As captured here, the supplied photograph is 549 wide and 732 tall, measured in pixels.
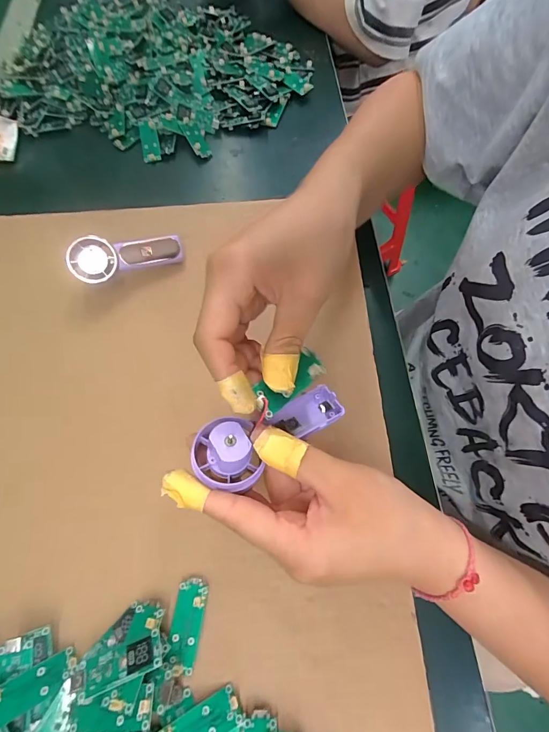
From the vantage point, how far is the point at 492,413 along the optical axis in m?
0.245

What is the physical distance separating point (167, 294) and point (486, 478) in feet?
0.969

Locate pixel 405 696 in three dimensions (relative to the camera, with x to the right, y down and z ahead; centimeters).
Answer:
(7.8, 19.7, 21.6)

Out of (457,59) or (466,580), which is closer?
(466,580)

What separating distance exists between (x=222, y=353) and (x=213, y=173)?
298 millimetres

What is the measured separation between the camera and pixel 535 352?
0.690ft

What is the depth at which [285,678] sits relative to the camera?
0.222m

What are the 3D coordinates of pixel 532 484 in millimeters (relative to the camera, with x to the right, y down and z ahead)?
(150, 69, 211)

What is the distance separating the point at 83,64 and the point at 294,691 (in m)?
0.624

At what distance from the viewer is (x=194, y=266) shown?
0.335 metres

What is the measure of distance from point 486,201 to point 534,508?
0.212 metres

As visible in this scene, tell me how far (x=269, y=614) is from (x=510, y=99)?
0.368 metres

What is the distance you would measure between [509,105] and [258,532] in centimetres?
30.6

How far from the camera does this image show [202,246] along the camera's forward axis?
348 millimetres

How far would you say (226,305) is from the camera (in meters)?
0.171

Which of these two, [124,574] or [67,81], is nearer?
[124,574]

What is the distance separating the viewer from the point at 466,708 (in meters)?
0.214

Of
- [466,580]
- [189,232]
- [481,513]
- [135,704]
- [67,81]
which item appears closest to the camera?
[466,580]

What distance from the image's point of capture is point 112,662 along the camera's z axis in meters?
0.212

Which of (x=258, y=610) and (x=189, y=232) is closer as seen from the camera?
(x=258, y=610)

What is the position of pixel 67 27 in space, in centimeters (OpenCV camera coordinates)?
(-24.9, -40.7, 43.6)

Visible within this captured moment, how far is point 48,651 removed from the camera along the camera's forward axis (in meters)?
0.223

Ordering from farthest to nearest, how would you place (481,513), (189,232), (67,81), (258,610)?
(67,81)
(189,232)
(481,513)
(258,610)
